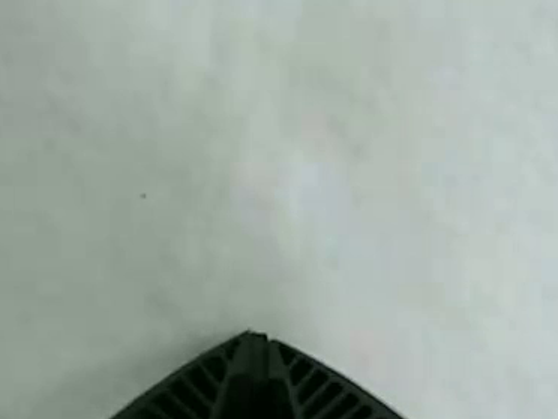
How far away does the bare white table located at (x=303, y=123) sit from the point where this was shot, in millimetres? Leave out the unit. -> 116
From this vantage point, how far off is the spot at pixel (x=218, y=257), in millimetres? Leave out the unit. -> 121
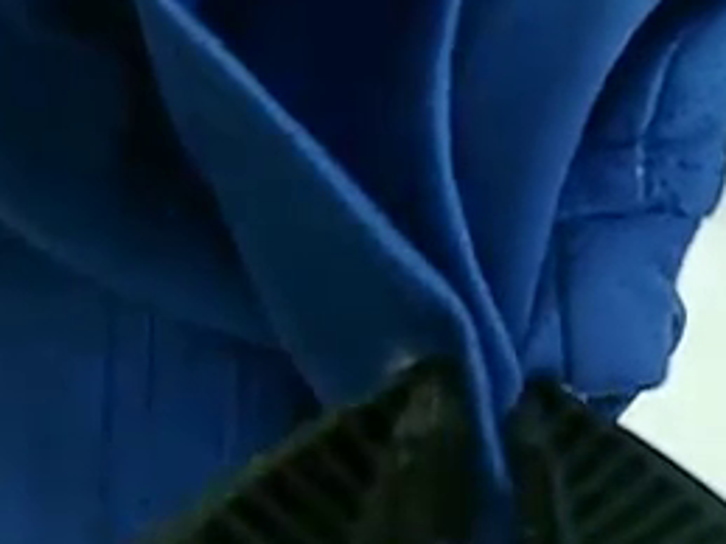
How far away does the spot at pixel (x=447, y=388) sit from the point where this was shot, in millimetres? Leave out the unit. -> 133
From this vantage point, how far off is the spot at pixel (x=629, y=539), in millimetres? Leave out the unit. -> 104
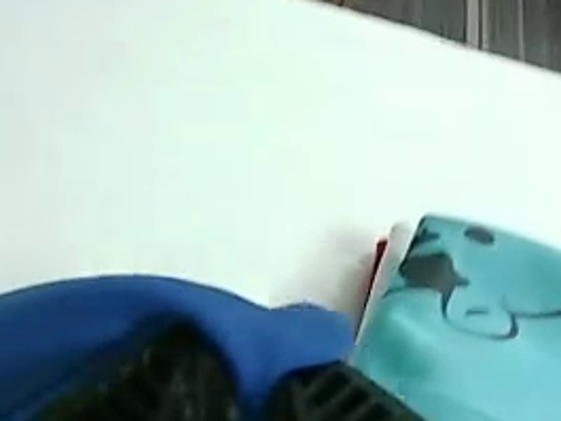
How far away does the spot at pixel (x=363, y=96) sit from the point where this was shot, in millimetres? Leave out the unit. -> 453
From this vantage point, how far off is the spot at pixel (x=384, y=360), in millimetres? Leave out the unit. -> 294
